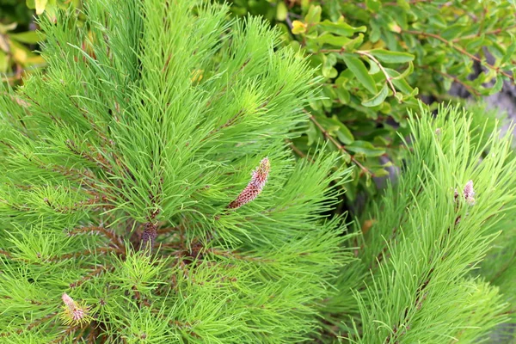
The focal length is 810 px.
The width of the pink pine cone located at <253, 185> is 0.5 in.
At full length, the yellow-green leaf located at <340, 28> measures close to 2.1 in.
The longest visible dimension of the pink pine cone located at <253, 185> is 1.9 in.
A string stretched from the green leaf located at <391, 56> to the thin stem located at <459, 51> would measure 4.9 in.
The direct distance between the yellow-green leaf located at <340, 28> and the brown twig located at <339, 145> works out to 5.1 in.
